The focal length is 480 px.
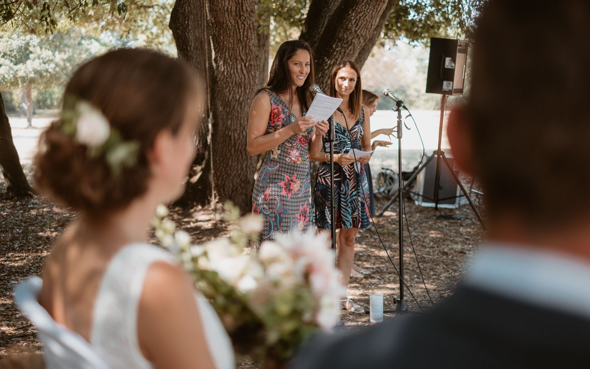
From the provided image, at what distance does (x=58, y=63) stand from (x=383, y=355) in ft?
99.1

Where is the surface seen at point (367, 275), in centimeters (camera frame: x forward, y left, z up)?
(576, -87, -108)

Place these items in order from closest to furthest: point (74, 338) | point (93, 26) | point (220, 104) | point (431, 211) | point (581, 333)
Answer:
1. point (581, 333)
2. point (74, 338)
3. point (220, 104)
4. point (431, 211)
5. point (93, 26)

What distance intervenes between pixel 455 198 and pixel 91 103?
29.9 ft

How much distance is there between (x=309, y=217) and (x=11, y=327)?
2.73 metres

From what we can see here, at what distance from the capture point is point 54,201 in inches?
50.8

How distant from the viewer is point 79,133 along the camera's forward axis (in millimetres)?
1086

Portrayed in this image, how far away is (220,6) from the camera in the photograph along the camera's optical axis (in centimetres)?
615

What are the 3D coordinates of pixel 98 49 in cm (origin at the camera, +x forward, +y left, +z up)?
(3469, 1408, 965)

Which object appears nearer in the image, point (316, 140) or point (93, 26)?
point (316, 140)

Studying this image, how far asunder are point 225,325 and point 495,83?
0.84m

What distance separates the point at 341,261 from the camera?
454 centimetres

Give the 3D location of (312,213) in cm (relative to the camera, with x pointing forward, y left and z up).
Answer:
(446, -17, -26)

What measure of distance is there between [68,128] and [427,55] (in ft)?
156

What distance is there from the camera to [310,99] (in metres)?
3.80

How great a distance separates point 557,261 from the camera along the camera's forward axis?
0.49 m

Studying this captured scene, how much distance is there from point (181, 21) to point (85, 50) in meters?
28.9

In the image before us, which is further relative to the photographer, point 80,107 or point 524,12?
point 80,107

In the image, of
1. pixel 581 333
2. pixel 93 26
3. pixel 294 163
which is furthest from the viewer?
pixel 93 26

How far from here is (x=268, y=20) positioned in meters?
7.52

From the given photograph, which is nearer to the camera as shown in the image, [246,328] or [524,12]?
[524,12]

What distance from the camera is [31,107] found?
3084 cm

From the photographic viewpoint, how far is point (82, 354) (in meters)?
1.07
